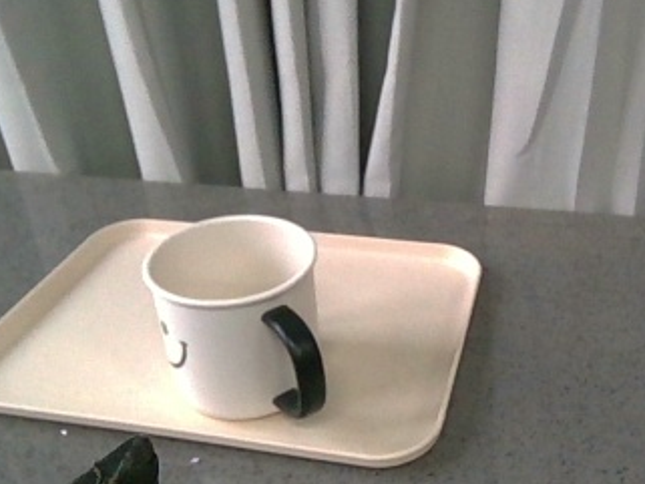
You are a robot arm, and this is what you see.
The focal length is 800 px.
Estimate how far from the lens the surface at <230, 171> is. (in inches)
about 30.0 in
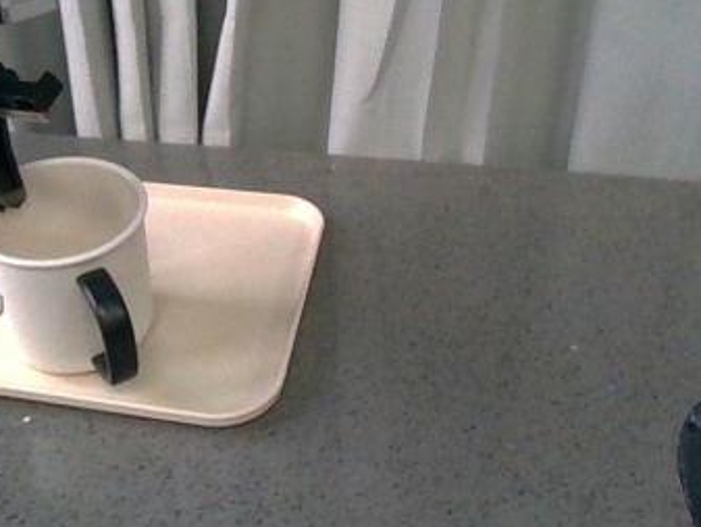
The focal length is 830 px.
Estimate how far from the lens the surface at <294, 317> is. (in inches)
about 19.3 in
